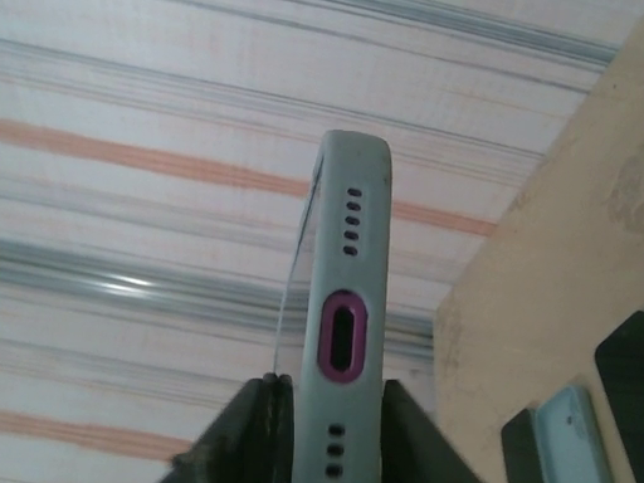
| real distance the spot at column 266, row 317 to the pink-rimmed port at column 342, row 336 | 0.827 metres. |
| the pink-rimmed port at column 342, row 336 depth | 0.073 metres. |
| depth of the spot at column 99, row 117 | 0.606 metres. |
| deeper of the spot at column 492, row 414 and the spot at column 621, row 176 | The spot at column 492, row 414. |
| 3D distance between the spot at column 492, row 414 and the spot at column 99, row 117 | 0.593 metres. |
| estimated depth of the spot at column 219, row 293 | 0.875 metres. |
